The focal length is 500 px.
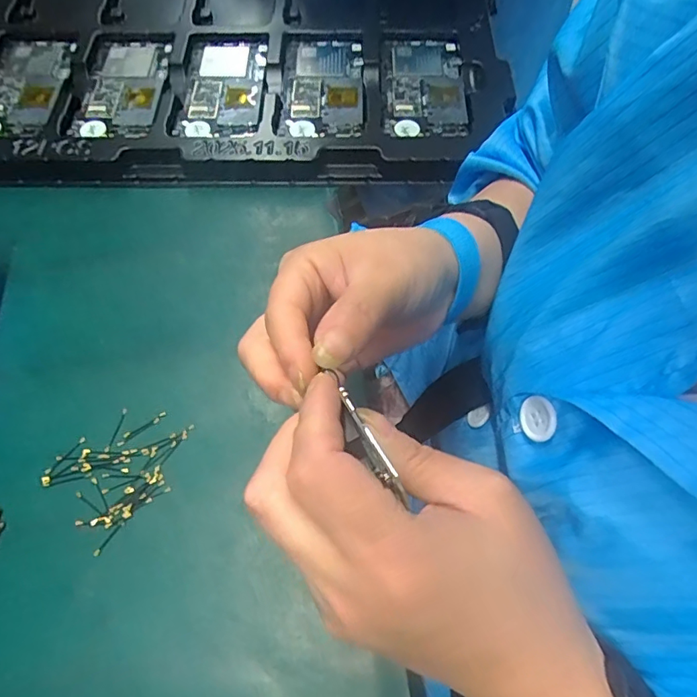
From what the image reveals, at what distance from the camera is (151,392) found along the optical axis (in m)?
0.314

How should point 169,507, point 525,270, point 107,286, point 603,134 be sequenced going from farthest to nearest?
point 107,286 > point 169,507 > point 525,270 > point 603,134

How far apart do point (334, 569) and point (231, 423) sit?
18.3 cm

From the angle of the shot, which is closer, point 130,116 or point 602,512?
point 602,512

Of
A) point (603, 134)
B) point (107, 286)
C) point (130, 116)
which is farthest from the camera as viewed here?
point (130, 116)

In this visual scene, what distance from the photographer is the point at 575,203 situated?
0.728 feet

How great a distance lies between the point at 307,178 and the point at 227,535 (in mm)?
260

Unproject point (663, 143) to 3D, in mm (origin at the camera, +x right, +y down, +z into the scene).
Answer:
(119, -78, 188)

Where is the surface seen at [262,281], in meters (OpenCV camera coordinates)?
(-0.061, -0.047, 0.353)

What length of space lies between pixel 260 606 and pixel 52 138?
0.364m

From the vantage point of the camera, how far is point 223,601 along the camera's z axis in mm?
260

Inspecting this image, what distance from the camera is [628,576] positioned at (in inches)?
6.81

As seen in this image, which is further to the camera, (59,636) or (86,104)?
(86,104)

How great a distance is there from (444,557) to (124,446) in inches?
9.02

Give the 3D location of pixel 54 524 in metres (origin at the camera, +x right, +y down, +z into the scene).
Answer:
(-0.163, 0.098, 0.277)

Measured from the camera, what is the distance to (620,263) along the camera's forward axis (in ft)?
0.671

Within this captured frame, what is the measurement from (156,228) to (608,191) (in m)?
0.305

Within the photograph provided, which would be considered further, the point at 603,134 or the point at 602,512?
the point at 603,134

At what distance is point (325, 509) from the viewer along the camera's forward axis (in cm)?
13.6

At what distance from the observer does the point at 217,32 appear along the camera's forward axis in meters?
0.456

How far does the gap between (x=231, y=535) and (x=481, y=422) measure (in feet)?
0.556

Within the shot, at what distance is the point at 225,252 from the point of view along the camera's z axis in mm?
365

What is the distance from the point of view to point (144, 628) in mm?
254
